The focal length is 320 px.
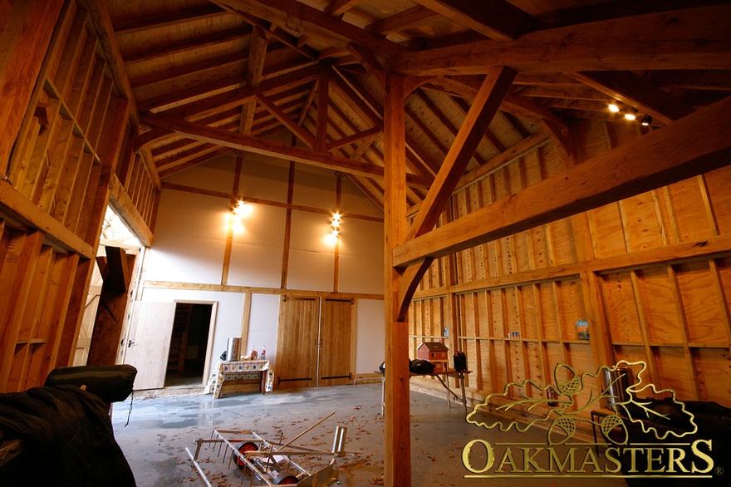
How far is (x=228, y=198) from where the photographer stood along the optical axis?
28.3ft

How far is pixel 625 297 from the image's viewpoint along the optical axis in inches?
163

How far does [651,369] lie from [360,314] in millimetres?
6784

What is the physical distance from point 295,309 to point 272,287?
2.88 ft

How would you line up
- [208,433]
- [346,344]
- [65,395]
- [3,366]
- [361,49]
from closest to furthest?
[65,395] → [3,366] → [361,49] → [208,433] → [346,344]

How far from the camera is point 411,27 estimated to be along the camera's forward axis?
3.52 m

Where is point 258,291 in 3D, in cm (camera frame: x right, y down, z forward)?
(-281, 126, 842)

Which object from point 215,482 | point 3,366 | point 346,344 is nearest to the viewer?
point 3,366

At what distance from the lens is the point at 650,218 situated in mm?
3975

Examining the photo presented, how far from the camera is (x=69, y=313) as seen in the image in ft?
12.1

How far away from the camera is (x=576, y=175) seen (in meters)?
1.61

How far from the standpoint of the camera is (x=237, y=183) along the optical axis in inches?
347

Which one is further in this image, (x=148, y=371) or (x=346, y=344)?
(x=346, y=344)

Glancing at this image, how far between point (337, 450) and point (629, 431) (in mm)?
2636

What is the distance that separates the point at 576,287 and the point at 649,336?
1.08 m

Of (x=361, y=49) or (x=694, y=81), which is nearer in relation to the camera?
(x=694, y=81)

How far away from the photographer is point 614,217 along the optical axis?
14.3 ft

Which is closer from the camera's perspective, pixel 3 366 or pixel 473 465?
pixel 3 366

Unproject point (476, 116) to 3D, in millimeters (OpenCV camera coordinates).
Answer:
(885, -1011, 2555)

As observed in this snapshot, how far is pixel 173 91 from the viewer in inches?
213

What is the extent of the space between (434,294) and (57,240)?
674 cm

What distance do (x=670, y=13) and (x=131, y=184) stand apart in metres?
7.05

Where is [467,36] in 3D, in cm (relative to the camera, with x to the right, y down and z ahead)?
(106, -216, 334)
